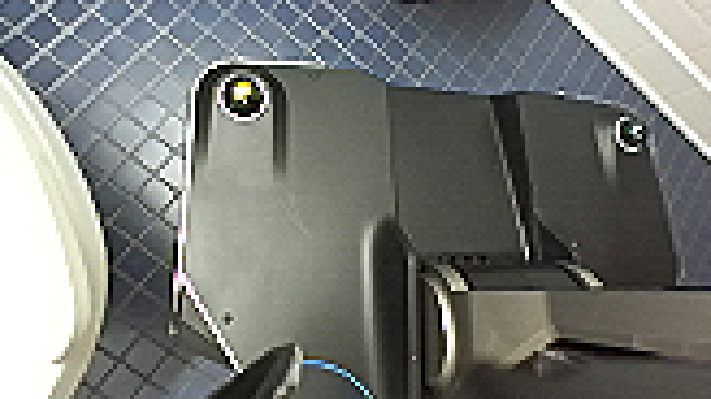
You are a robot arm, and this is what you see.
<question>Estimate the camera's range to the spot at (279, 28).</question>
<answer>29.2 inches, roughly.</answer>
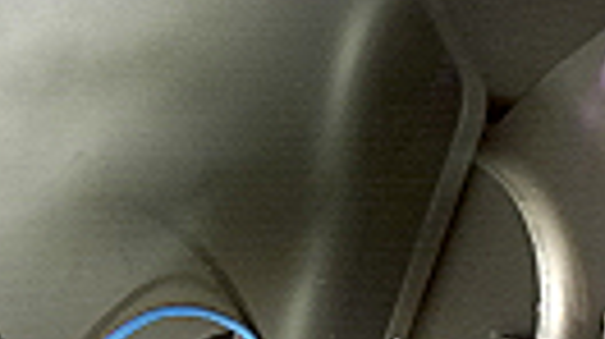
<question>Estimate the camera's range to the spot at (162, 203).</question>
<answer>6.3 inches, roughly.</answer>
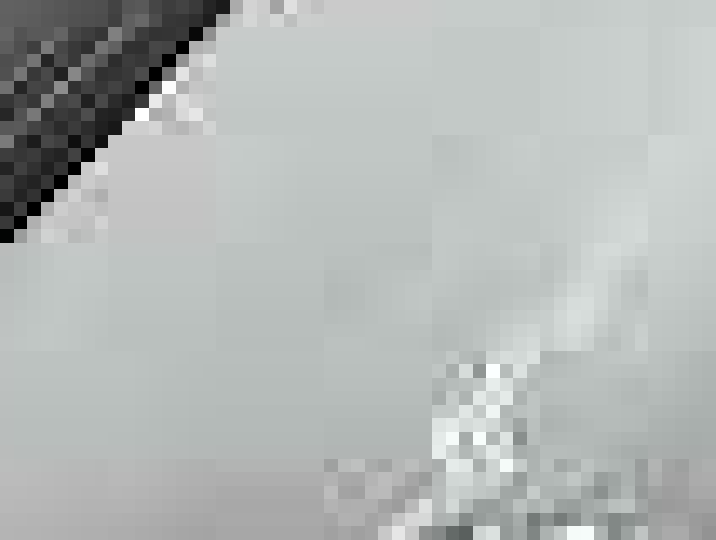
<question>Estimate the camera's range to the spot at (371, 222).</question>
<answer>7.4 inches, roughly.</answer>
